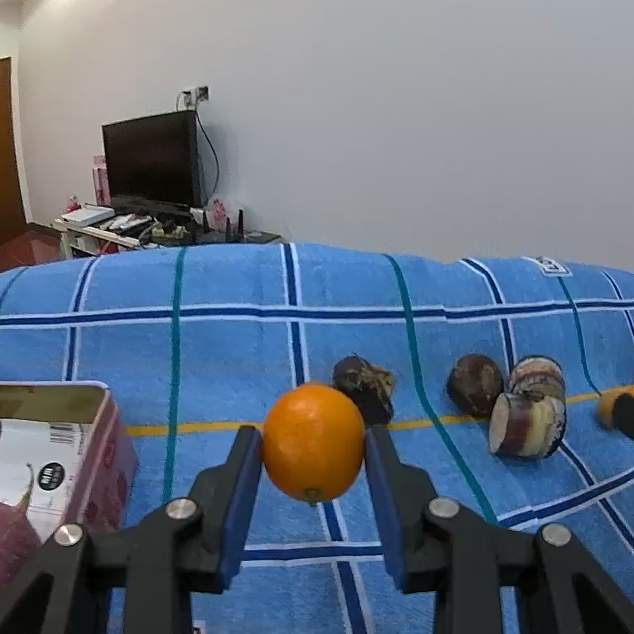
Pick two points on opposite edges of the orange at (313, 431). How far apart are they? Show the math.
True size ≈ 4.0 cm
Opposite edges: (313, 383), (313, 504)
Apparent size = 504 - 383 = 121 px
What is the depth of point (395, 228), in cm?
125.6
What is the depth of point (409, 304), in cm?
25.8
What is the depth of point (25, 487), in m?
0.157
